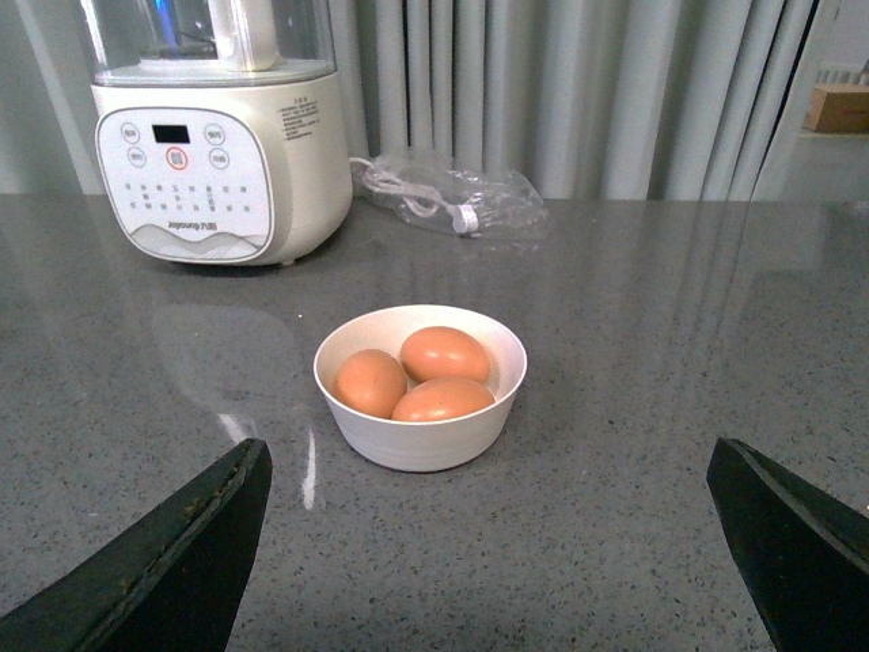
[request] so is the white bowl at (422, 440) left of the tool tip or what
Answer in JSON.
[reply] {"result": true}
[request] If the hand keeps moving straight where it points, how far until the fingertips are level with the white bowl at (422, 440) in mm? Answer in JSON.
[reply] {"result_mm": 126}
